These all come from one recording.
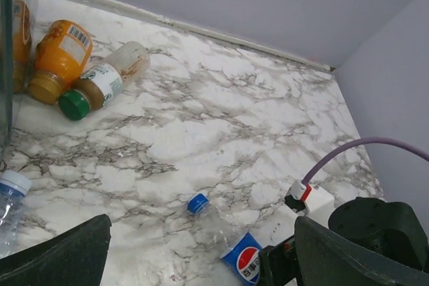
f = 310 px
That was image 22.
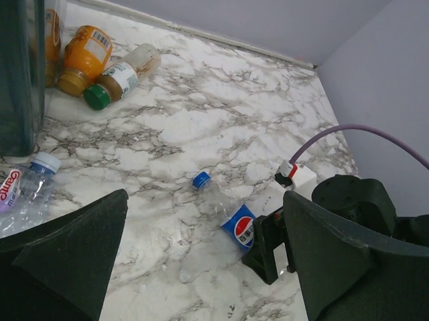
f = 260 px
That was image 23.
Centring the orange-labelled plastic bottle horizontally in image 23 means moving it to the right.
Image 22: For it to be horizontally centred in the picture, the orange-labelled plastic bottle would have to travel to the right.
